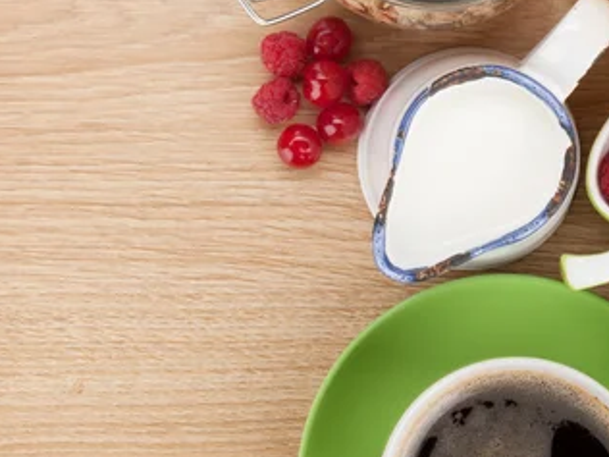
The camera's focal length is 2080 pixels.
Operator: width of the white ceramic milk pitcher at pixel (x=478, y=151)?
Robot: ~7.0cm
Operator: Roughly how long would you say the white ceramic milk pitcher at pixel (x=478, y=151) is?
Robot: ~11.3cm
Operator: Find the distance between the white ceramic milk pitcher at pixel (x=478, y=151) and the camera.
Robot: ~68.3cm
